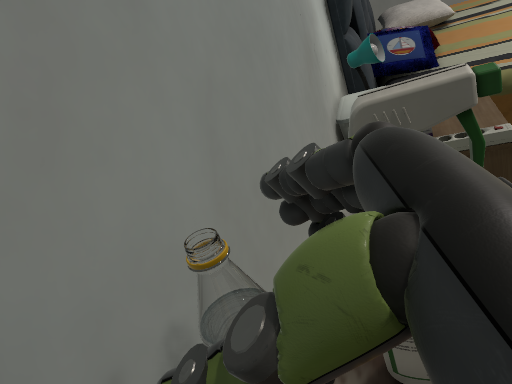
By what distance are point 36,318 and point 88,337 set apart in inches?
1.74

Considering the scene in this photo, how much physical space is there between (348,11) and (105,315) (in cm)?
160.7

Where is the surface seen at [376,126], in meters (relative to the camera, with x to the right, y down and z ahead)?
(0.039, -0.021, 0.136)

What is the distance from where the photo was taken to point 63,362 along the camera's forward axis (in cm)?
26.0

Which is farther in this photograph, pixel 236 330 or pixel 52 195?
pixel 52 195

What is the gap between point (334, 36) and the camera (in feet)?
5.68

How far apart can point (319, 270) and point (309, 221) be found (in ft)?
2.58

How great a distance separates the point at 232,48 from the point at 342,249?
0.58 meters

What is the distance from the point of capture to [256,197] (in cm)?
61.1

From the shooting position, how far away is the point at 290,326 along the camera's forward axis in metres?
0.09

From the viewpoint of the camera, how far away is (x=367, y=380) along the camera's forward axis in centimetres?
39.8

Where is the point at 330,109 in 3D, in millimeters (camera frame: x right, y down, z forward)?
(238, -264, 1343)

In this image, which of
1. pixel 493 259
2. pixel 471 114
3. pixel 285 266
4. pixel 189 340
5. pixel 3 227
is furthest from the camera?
pixel 189 340

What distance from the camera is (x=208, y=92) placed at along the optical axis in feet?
1.70

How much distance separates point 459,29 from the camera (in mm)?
2393

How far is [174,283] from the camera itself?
38.4cm

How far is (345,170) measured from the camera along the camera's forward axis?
0.15 metres

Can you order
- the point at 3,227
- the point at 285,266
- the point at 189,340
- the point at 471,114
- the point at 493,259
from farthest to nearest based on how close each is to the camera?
the point at 189,340 → the point at 471,114 → the point at 3,227 → the point at 285,266 → the point at 493,259

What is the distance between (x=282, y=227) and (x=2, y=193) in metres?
0.50

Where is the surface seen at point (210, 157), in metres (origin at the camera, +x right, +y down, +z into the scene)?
(-0.054, -0.041, 0.493)

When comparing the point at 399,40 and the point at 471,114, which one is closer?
the point at 471,114

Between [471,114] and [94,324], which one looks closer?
[471,114]

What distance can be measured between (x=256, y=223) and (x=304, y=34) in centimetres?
73.9
